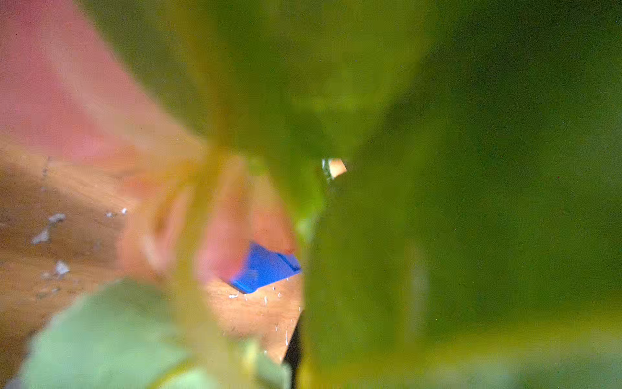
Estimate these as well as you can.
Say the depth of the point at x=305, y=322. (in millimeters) 70
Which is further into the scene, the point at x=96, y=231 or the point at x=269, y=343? point at x=269, y=343
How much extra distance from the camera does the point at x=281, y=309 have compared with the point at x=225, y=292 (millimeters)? 61
